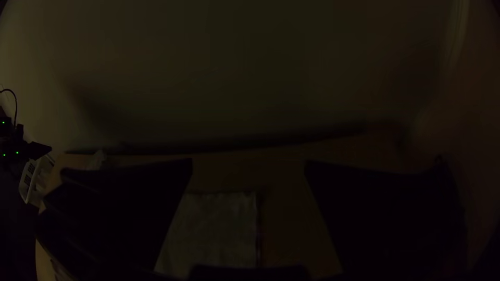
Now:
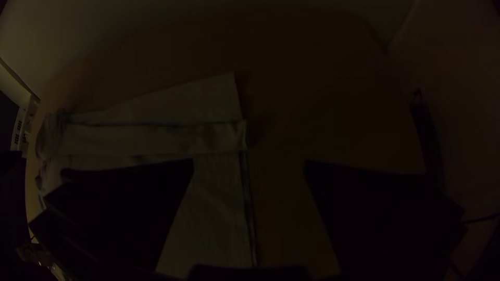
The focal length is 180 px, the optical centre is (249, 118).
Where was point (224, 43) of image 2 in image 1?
[243, 205]
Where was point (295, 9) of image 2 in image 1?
[323, 140]
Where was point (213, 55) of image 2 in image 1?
[232, 221]
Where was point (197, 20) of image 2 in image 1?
[211, 156]
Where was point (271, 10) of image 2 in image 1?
[296, 145]
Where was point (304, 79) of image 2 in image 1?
[326, 253]
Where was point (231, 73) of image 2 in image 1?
[252, 248]
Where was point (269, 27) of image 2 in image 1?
[293, 180]
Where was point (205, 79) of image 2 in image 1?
[225, 251]
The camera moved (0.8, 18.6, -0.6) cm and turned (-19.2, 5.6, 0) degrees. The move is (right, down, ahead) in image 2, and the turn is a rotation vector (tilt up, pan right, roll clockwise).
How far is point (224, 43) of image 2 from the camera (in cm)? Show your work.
In image 1: (243, 205)
Lens distortion: too large to triangulate
Estimated depth: about 31.1 cm
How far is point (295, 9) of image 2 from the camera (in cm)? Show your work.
In image 1: (323, 140)
Lens distortion: too large to triangulate
Estimated depth: about 35.5 cm
